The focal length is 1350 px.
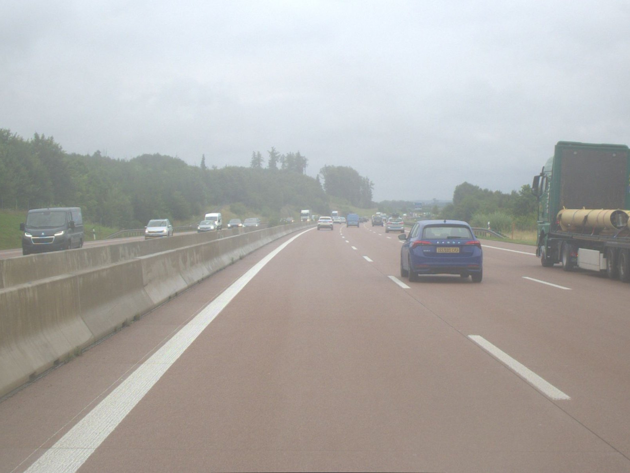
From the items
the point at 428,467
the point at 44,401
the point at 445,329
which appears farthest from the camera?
the point at 445,329

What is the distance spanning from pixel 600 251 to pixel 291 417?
2673 centimetres

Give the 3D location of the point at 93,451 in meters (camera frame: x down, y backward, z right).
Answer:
(1.38, -8.76, -1.44)

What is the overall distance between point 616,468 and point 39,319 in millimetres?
6350

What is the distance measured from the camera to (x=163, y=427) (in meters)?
9.74

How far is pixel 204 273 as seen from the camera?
2985 centimetres

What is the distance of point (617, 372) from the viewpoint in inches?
534

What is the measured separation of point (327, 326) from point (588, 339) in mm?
3656

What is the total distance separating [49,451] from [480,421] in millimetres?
3283

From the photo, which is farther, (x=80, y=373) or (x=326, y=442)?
(x=80, y=373)

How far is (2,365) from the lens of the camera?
11041mm

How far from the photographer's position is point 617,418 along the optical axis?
10454 mm

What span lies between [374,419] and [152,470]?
8.07 feet

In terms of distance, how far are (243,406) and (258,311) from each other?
10802mm

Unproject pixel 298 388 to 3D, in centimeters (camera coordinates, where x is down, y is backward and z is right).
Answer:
(134, -1204, -15)

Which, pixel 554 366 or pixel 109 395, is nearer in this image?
pixel 109 395

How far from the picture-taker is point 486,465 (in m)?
8.37

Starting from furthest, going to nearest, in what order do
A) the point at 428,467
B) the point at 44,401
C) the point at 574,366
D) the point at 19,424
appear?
1. the point at 574,366
2. the point at 44,401
3. the point at 19,424
4. the point at 428,467

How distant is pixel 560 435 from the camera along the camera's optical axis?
9652 millimetres

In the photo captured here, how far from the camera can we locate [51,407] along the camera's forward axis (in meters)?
10.7

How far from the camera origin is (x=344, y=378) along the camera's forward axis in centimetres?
1286

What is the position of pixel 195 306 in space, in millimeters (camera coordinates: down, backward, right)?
(1163, -22722, -2015)

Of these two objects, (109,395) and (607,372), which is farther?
(607,372)
